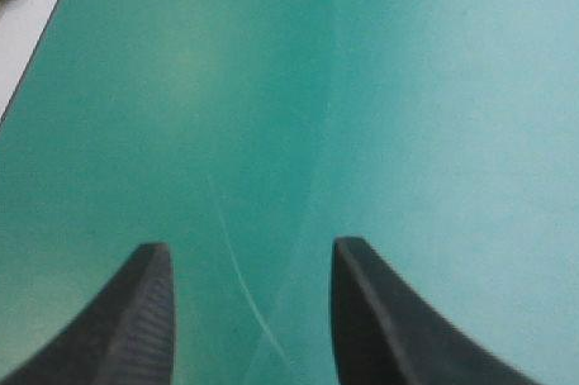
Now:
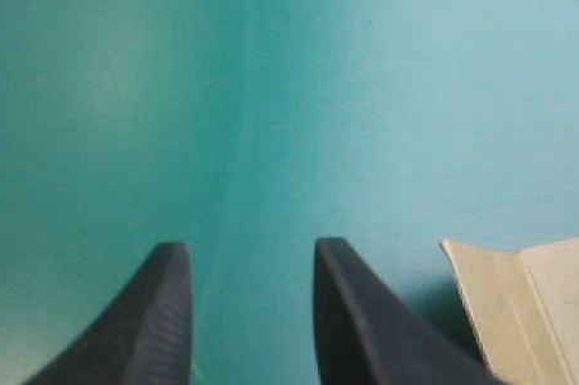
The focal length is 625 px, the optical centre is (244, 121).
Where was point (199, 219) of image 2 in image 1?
[282, 201]
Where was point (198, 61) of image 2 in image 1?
[285, 48]
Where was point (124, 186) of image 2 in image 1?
[211, 165]
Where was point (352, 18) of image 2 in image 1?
[444, 9]
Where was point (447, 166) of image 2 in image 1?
[540, 161]
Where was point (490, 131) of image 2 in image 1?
out of view
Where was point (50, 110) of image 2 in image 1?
[143, 91]
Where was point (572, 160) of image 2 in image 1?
out of view
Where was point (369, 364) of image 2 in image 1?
on the gripper
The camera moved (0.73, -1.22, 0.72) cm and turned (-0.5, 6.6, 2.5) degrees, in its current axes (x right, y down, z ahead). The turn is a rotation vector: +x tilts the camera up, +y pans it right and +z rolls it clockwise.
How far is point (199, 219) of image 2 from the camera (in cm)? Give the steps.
Match in image 1: (282, 201)
Lens distortion: small
Corrected for the turn = (282, 201) rotated by (0.5, -6.6, -2.5) degrees = (213, 195)
Shift in y = 195 - 219 = -24 px
Pixels from centre = 195 - 121 = 74 px
Depth = (focal length * move down - pixels from centre * move ahead) / shift = (625 * (-1.22) - 74 * 0.72) / (-24) = (-762.5 - 53.28) / (-24) = -815.78 / (-24) = 34.0 cm
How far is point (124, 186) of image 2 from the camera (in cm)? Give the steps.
Match in image 1: (211, 165)
Lens distortion: small
Corrected for the turn = (211, 165) rotated by (0.5, -6.6, -2.5) degrees = (140, 163)
Shift in y = 163 - 186 = -23 px
Pixels from centre = 163 - 121 = 42 px
Depth = (focal length * move down - pixels from centre * move ahead) / shift = (625 * (-1.22) - 42 * 0.72) / (-23) = (-762.5 - 30.24) / (-23) = -792.74 / (-23) = 34.5 cm
